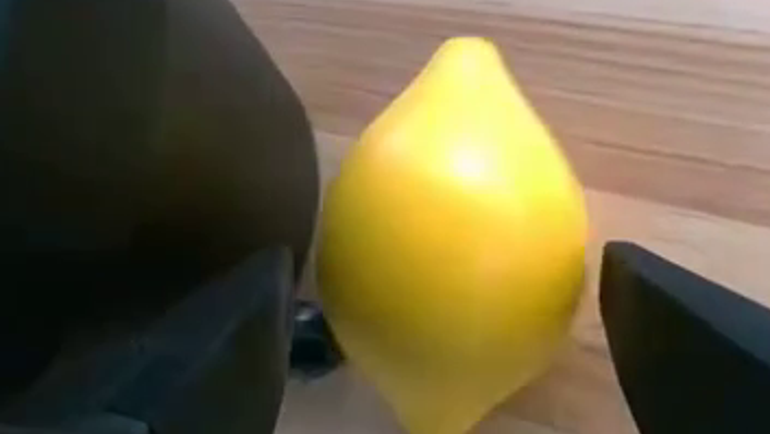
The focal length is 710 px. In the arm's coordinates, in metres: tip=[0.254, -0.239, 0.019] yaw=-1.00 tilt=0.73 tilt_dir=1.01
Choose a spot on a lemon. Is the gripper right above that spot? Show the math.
Lemon: pixel (456, 238)
Going straight down, the gripper lands at: (458, 272)
Offset right in the image ≈ 0.004 m
Offset up in the image ≈ 0.003 m
Image right, in the arm's axes = (cos(yaw), sin(yaw)) = (cos(-1.00), sin(-1.00)) = (0.540, -0.841)
Image up, in the arm's axes = (-sin(yaw), cos(yaw)) = (0.841, 0.540)
Move = offset right × image right + offset up × image up = 0.004 × (0.540, -0.841) + 0.003 × (0.841, 0.540) = (0.005, -0.002) m
Goal = tip + move = (0.254, -0.239) + (0.005, -0.002) = (0.259, -0.241) m
Distance to move = √(0.005² + (-0.002)²) = 0.005 m
Lined up (within 0.02 m)? 0.005 < 0.02, so yes
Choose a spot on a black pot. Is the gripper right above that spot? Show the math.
Black pot: pixel (5, 131)
Going straight down, the gripper lands at: (458, 272)
Offset right in the image ≈ -0.025 m
Offset up in the image ≈ 0.007 m
Image right, in the arm's axes = (cos(yaw), sin(yaw)) = (cos(-1.00), sin(-1.00)) = (0.540, -0.841)
Image up, in the arm's axes = (-sin(yaw), cos(yaw)) = (0.841, 0.540)
Move = offset right × image right + offset up × image up = -0.025 × (0.540, -0.841) + 0.007 × (0.841, 0.540) = (-0.008, 0.025) m
Goal = tip + move = (0.254, -0.239) + (-0.008, 0.025) = (0.246, -0.214) m
Distance to move = √((-0.008)² + 0.025²) = 0.026 m
Lined up (within 0.02 m)? 0.026 ≥ 0.02, so no
